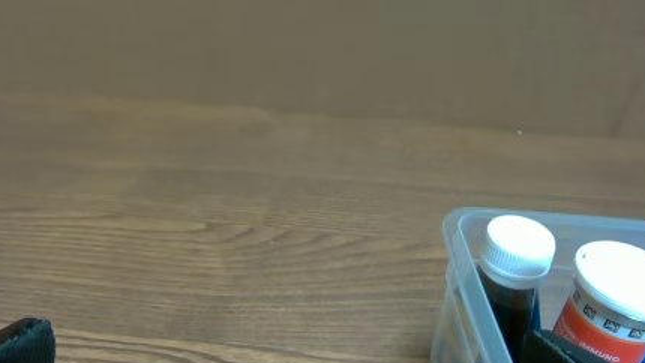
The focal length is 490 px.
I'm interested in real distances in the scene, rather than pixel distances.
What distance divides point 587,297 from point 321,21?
0.45 meters

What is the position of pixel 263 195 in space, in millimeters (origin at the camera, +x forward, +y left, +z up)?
(438, 54, -13)

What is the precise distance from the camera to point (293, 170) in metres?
0.48

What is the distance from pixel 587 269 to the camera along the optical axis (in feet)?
0.55

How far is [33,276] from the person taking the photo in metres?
0.32

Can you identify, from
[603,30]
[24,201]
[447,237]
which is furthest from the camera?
[603,30]

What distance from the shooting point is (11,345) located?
0.256ft

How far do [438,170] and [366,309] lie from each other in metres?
0.22

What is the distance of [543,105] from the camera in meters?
0.61

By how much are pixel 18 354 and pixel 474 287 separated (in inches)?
7.10

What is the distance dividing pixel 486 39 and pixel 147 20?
0.39 meters

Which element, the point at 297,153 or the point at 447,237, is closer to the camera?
the point at 447,237

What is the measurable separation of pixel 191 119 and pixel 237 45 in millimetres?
102

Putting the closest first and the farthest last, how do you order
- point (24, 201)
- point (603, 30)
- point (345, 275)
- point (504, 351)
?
point (504, 351), point (345, 275), point (24, 201), point (603, 30)

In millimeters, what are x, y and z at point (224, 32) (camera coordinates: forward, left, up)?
(555, 114, 173)

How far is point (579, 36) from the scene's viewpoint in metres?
0.56

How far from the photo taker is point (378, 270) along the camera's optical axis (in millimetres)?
368

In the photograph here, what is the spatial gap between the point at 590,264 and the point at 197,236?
284 mm

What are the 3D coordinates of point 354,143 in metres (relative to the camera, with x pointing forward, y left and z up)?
(0.545, -0.034, 0.043)

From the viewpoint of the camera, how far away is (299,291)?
1.115 feet

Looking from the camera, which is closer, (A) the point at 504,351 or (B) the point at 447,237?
(A) the point at 504,351

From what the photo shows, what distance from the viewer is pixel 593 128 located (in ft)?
2.04
